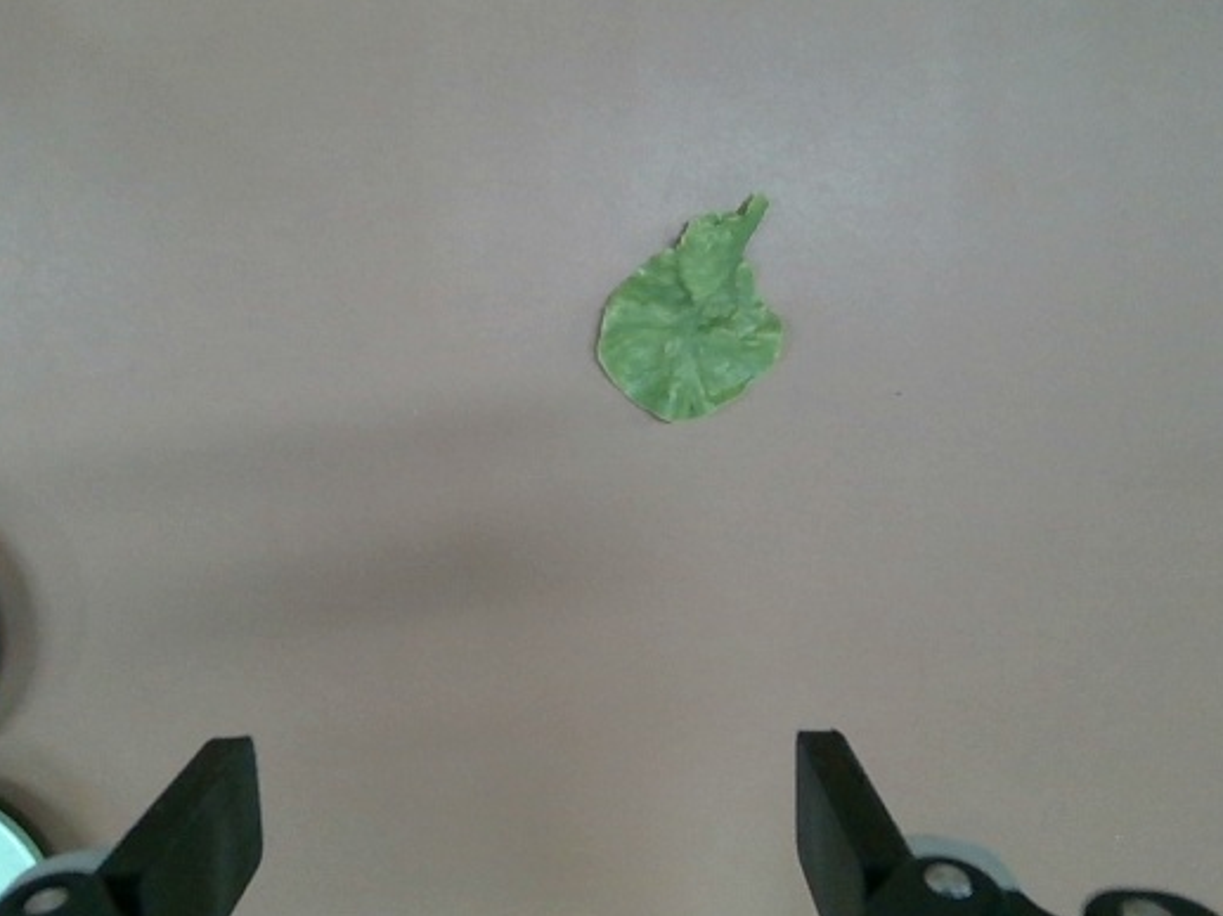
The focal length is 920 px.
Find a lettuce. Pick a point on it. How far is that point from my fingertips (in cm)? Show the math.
Where the fingertips would meet: pixel (529, 746), depth ≈ 16.4 cm
Lettuce: pixel (694, 325), depth ≈ 58.3 cm
Forward = object depth - fingertip depth = 58.3 - 16.4 = 41.9 cm
Right of the fingertips ≈ 7.7 cm
Down from the fingertips ≈ -11.5 cm
Distance = √(forward² + right² + down²) = √(41.9² + 7.7² + (-11.5)²) = 44.1 cm
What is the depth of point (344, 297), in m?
0.583
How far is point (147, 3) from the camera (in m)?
0.557
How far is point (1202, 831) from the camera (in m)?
0.630
